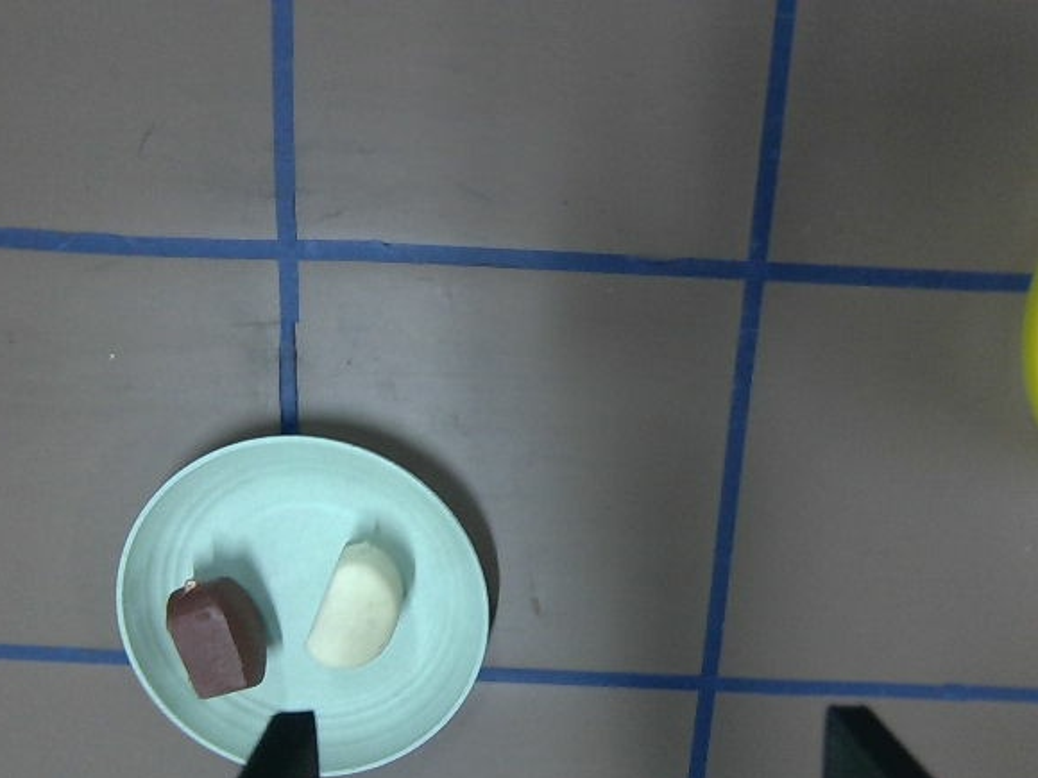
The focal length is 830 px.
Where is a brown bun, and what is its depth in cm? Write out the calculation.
Pixel: (213, 639)
Endpoints: (198, 583), (243, 688)
Apparent span = sqrt((243 - 198)^2 + (688 - 583)^2) = 114 px
True span: about 6.0 cm
Distance from the camera = focal length * true span / apparent span = 830 * 6.0 / 114 = 43.7 cm
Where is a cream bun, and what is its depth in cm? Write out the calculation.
Pixel: (357, 603)
Endpoints: (338, 668), (384, 549)
Apparent span = sqrt((384 - 338)^2 + (668 - 549)^2) = 128 px
True span: about 6.5 cm
Distance from the camera = focal length * true span / apparent span = 830 * 6.5 / 128 = 42.1 cm
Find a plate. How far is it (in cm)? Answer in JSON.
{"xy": [281, 508], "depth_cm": 45.2}
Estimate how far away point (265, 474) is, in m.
0.45
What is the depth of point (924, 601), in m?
0.47
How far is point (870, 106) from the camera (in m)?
0.41
